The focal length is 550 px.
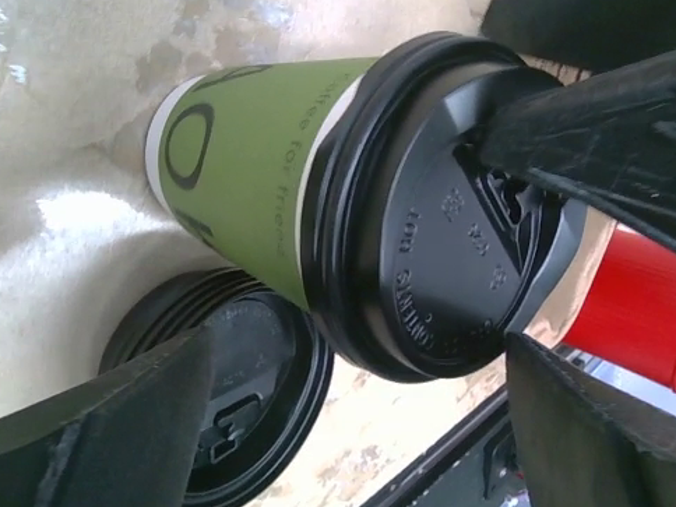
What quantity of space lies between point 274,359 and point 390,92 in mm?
146

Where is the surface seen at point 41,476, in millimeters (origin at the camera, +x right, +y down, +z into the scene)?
(-39, 30, 76)

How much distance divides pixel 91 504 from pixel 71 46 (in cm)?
13.6

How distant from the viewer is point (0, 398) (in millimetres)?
188

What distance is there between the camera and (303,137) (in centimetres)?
12.1

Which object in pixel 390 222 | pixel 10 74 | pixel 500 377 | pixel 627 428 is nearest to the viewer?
pixel 627 428

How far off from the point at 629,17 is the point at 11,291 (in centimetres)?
20.3

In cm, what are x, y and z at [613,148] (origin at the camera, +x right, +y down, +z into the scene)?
(5.7, -2.2, 10.6)

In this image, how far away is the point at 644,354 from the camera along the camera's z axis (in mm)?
377

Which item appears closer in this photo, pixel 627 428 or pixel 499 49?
pixel 627 428

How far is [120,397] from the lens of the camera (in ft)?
0.321

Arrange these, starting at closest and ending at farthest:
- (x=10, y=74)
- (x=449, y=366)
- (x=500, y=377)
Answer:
(x=449, y=366), (x=10, y=74), (x=500, y=377)

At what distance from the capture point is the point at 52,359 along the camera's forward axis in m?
0.195

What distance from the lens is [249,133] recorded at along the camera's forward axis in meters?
0.141

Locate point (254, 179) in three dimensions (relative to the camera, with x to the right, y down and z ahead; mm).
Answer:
(-20, -18, 133)

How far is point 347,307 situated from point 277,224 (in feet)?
0.083

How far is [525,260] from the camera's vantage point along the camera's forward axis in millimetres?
142

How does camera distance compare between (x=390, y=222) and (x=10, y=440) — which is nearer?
(x=10, y=440)

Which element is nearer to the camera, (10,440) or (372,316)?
(10,440)

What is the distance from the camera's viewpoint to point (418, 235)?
0.114 meters

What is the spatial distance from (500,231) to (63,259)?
14.2cm

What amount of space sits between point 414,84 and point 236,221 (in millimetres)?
58

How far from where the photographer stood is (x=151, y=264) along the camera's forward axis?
8.27 inches
